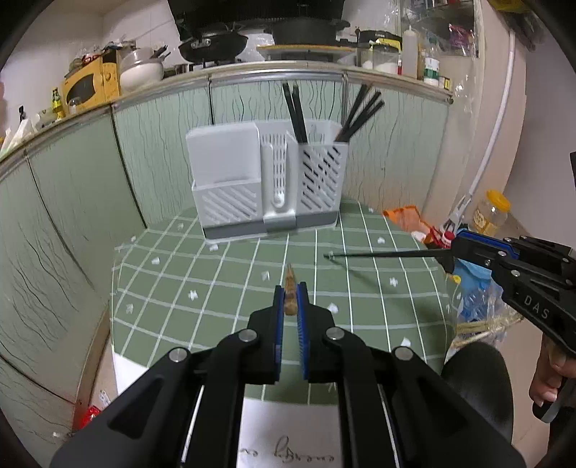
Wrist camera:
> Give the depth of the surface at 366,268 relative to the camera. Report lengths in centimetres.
Maybe 33 cm.
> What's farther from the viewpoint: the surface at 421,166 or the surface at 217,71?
The surface at 421,166 is further.
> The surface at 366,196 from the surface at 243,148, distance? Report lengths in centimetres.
The distance is about 67 cm.
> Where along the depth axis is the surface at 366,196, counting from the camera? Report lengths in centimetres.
Its depth is about 85 cm.
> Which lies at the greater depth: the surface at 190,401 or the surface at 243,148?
Probably the surface at 243,148.
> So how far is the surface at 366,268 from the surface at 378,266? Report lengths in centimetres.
That's roughly 2 cm.
